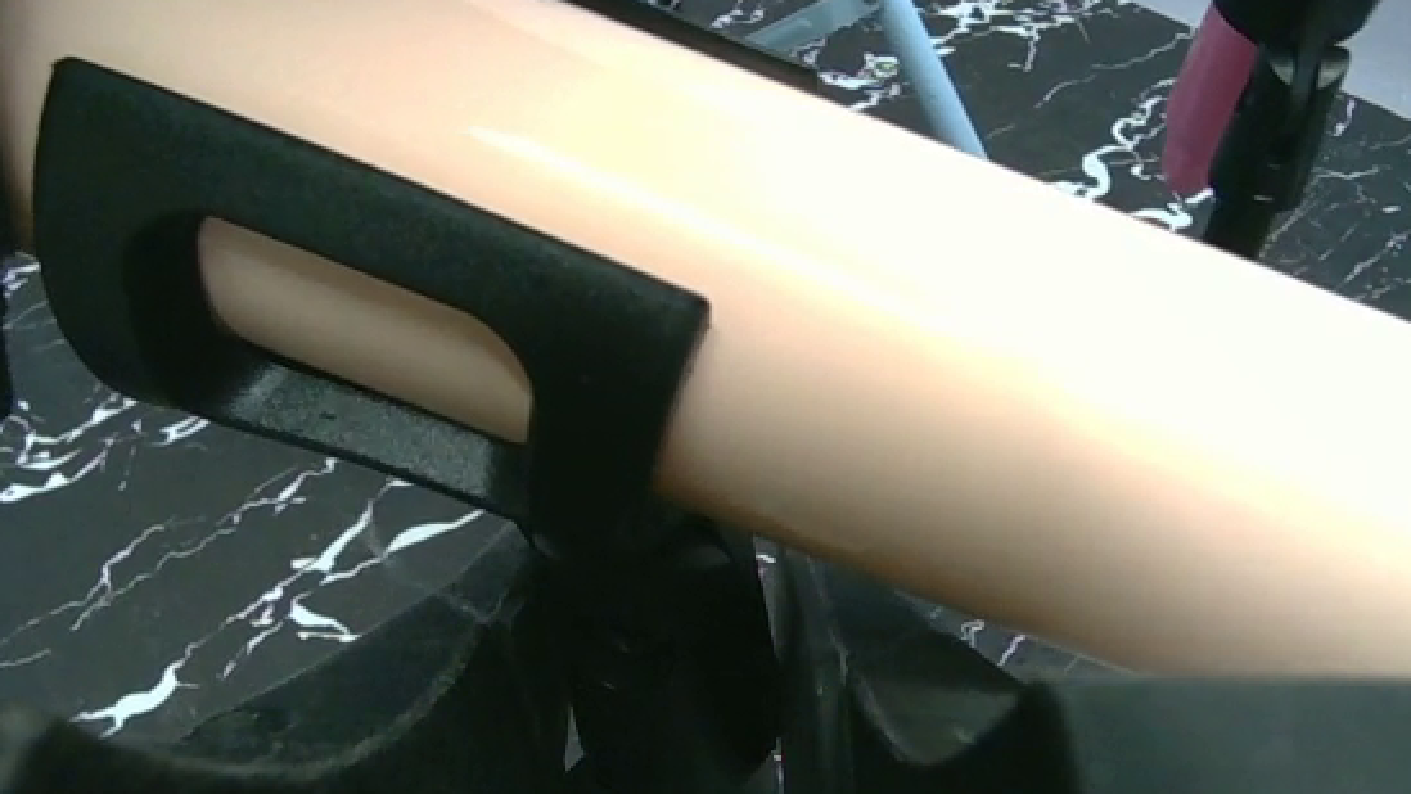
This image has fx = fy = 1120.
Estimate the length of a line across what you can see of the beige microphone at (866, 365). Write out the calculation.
Physical size: about 3.0 cm
Endpoints: (797, 547), (949, 151)
Apparent size = sqrt((949 - 797)^2 + (547 - 151)^2) = 424 px
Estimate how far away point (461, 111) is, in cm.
7.1
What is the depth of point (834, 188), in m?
0.074
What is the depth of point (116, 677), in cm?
32.5
